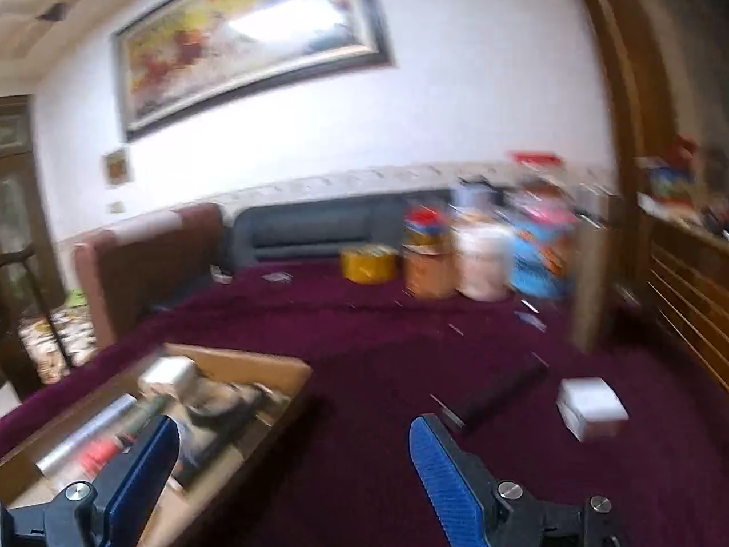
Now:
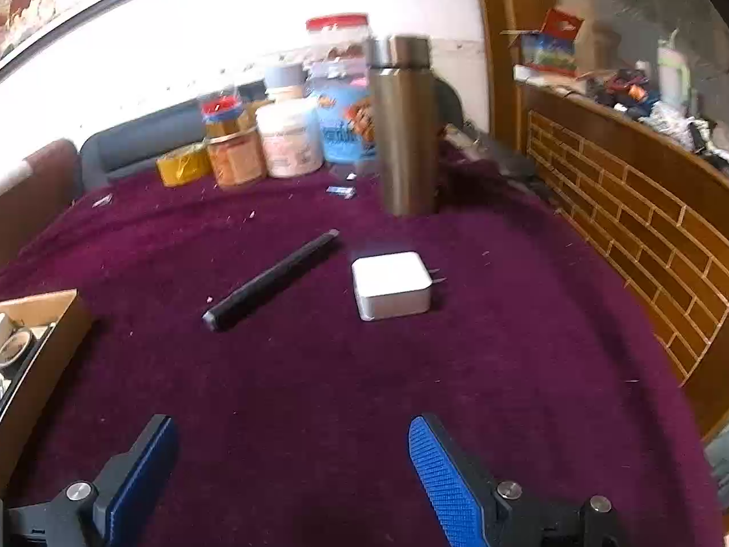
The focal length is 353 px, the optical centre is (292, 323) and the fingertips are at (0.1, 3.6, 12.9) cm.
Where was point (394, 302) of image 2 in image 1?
[595, 428]
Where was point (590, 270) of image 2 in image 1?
[717, 406]
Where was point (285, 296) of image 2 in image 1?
[513, 410]
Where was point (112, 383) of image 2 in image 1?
[347, 467]
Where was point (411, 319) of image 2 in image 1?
[607, 441]
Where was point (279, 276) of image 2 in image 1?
[506, 392]
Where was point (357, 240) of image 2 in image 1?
[558, 368]
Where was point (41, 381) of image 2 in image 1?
[267, 446]
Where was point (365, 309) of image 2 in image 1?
[581, 429]
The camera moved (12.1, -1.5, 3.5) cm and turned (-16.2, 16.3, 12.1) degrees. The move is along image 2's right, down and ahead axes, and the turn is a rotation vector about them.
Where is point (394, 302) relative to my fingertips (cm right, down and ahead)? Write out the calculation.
In image 1: (595, 428)
Lens distortion: too large to triangulate
Estimated depth ≈ 23.2 cm
Right of the camera ≈ 6.9 cm
Down from the camera ≈ -1.4 cm
From the fingertips = (right, down, depth) - fingertips = (6.9, -1.4, 23.2) - (0.1, 3.6, 12.9) = (6.8, -5.0, 10.3) cm
Would the fingertips close on that exact spot? no
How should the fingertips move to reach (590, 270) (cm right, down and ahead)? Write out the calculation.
In image 1: (717, 406)
Lens distortion: too large to triangulate
Estimated depth ≈ 21.0 cm
Right of the camera ≈ 24.5 cm
Down from the camera ≈ -4.4 cm
From the fingertips = (right, down, depth) - fingertips = (24.5, -4.4, 21.0) - (0.1, 3.6, 12.9) = (24.4, -8.0, 8.1) cm
Would the fingertips close on that exact spot? no
